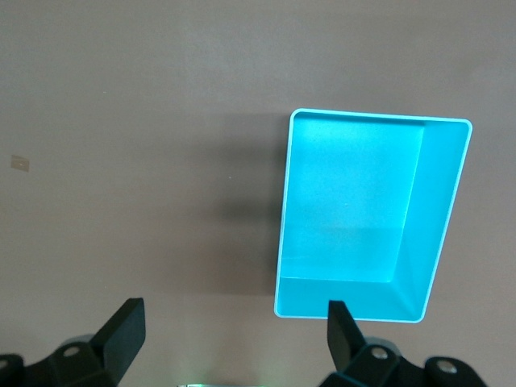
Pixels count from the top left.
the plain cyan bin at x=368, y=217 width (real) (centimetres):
25
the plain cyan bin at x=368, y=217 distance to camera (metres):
0.55
